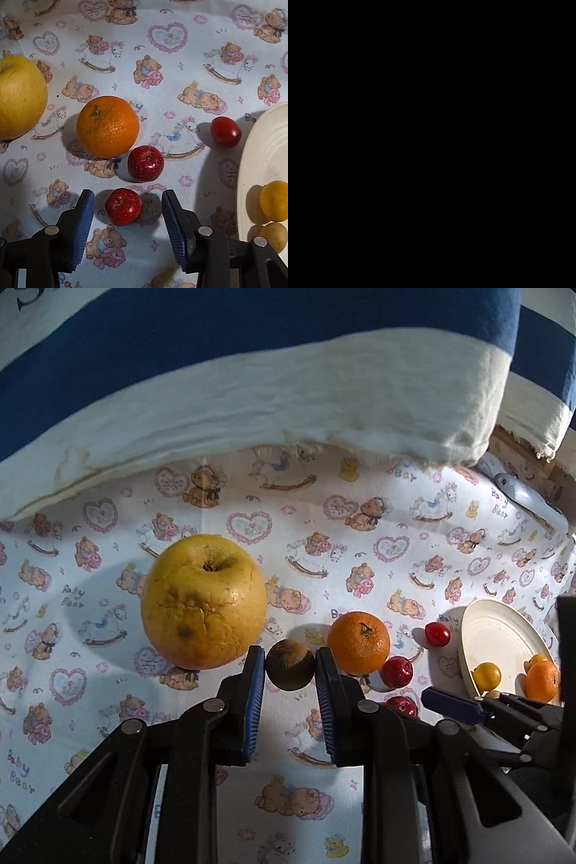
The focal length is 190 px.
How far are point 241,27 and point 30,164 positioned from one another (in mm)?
231

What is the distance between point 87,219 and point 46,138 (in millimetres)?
113

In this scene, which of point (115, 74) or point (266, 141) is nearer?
point (266, 141)

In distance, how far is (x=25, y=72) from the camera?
5.70 inches

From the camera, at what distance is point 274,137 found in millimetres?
137

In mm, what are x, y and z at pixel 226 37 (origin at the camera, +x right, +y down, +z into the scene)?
(75, -93, 138)

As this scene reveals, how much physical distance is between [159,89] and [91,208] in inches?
5.24

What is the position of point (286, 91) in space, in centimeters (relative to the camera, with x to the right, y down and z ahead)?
(15.8, -5.7, 16.1)

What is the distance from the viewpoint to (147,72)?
18.6 cm

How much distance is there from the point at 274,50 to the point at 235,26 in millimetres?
46

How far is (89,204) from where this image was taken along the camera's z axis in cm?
10.2

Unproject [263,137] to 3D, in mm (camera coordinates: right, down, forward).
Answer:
(96, -5, 132)

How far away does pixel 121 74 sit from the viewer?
191 millimetres

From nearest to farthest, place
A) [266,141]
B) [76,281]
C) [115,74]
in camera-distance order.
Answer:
[76,281]
[266,141]
[115,74]

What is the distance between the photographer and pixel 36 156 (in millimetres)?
165

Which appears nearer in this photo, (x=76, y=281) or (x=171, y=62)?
(x=76, y=281)

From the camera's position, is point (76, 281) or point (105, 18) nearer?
point (76, 281)

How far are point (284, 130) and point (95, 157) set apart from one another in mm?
174

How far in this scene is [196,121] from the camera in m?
0.169

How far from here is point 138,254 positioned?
116mm

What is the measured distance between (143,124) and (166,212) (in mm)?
88

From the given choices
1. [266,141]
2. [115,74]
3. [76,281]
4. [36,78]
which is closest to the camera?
[76,281]

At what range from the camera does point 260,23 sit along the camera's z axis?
4.50 inches
